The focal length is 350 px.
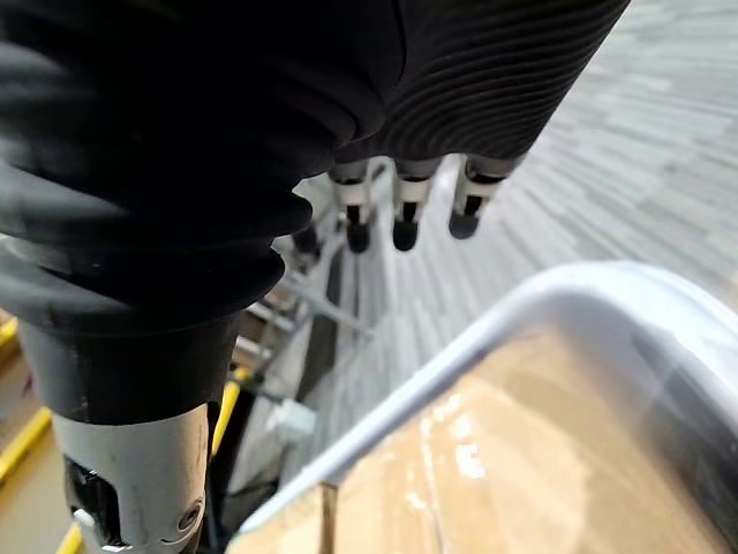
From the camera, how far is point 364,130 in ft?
0.220

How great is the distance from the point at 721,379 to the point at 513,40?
0.420ft

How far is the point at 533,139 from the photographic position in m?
0.091

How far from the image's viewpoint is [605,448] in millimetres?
118

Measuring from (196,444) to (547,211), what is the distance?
3.364 feet

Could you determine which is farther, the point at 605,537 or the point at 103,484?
the point at 605,537

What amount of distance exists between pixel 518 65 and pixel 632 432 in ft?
0.407

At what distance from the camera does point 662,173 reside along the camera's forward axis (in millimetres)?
720

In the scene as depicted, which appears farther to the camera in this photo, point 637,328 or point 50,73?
point 637,328

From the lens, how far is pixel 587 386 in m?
0.132

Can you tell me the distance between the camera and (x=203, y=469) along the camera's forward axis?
82 millimetres

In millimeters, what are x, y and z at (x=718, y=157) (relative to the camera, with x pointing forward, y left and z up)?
(639, -662, 249)

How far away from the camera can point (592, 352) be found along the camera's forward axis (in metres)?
0.138

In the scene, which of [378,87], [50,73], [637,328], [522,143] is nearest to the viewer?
[50,73]

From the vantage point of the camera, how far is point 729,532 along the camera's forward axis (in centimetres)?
10.9

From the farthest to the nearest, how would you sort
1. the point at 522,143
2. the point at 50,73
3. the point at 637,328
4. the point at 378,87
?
the point at 637,328 → the point at 522,143 → the point at 378,87 → the point at 50,73

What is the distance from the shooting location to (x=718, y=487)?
115 millimetres

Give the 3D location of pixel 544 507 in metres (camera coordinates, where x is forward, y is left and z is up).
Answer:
(0.111, -0.058, -0.068)

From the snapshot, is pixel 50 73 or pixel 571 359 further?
pixel 571 359

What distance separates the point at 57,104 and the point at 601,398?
0.163m

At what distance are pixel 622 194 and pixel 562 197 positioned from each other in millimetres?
146

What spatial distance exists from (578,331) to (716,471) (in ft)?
0.200

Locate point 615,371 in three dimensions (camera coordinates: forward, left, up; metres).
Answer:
(0.131, -0.095, -0.030)
